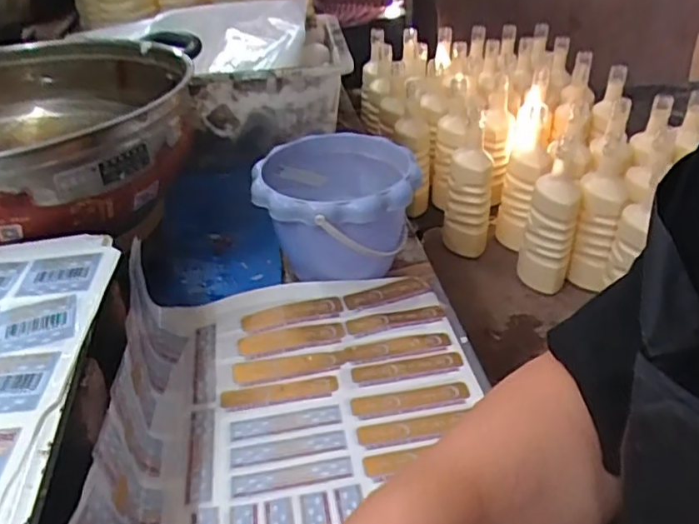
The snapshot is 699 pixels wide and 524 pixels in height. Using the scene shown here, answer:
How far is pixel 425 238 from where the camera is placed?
4.042 ft

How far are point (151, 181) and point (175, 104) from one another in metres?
0.065

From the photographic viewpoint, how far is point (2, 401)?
0.328 m

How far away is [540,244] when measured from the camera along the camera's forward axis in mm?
998

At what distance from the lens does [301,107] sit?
2.623ft

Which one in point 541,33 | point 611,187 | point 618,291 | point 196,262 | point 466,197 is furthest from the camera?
point 541,33

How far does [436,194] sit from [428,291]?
701 millimetres

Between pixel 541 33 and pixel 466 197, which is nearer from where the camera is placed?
pixel 466 197

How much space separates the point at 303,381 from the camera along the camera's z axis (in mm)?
512

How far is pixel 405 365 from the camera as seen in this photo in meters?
0.525

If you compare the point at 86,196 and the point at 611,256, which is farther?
the point at 611,256

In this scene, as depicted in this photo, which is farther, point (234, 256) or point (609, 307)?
point (234, 256)

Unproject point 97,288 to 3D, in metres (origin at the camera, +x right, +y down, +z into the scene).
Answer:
(-0.163, 0.017, 0.405)

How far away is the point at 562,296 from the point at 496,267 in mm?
143

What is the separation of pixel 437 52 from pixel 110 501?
140.1 cm

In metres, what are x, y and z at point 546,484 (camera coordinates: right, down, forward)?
(0.092, 0.104, 0.291)

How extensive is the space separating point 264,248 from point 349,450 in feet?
0.908

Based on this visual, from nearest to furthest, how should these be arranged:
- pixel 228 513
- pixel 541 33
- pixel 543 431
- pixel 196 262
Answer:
pixel 543 431
pixel 228 513
pixel 196 262
pixel 541 33

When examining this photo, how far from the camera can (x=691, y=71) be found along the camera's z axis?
2.515 meters

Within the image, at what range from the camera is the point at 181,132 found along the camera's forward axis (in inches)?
20.91

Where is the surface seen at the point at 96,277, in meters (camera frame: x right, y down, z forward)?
(-0.165, 0.010, 0.410)

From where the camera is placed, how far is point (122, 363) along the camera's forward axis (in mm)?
406

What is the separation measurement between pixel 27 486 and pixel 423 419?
0.911ft
